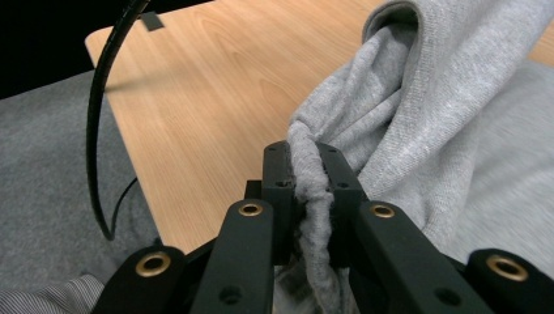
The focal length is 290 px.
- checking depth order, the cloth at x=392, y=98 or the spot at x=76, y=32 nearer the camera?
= cloth at x=392, y=98
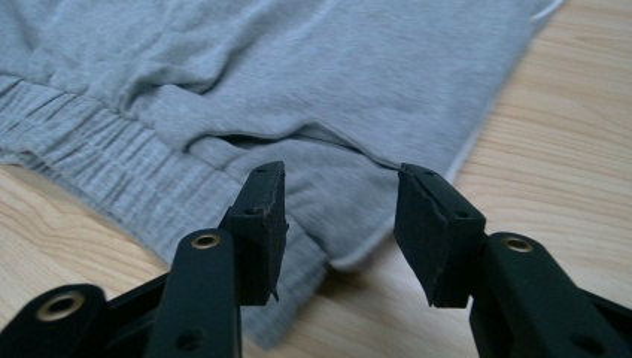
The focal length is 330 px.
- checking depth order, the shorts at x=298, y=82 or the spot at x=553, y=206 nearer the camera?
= spot at x=553, y=206
